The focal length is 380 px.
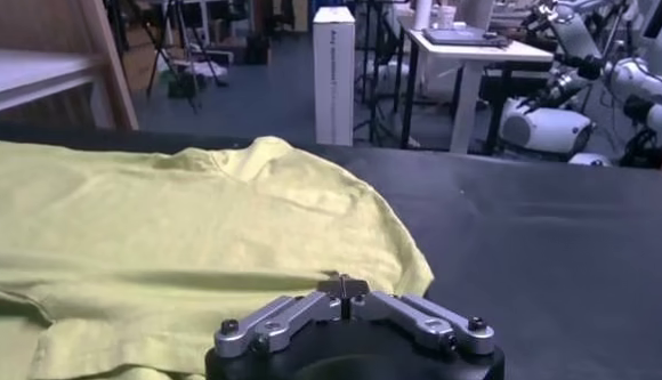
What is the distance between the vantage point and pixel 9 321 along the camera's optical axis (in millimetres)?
239

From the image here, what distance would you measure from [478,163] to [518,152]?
2410 mm

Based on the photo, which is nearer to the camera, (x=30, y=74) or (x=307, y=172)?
(x=307, y=172)

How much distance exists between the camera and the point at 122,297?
10.14 inches

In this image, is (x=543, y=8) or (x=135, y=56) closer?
(x=543, y=8)

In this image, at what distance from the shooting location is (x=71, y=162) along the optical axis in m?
0.442

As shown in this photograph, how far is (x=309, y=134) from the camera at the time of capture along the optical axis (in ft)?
9.278

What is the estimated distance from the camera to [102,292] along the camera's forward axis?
0.261m

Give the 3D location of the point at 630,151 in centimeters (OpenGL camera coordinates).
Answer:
(130.8, 16.9, -165.8)

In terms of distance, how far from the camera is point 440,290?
0.904 feet

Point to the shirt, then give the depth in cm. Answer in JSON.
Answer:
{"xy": [160, 220], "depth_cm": 34.1}

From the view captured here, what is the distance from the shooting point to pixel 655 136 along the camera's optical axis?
150.6 cm

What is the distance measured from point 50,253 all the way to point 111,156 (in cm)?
19.0

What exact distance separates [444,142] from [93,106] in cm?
214.3

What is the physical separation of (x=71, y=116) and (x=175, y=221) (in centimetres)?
110.3

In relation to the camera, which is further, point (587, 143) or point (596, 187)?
point (587, 143)

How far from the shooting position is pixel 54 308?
246 millimetres

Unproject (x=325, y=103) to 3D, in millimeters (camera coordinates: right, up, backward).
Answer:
(-16, 258, -1126)
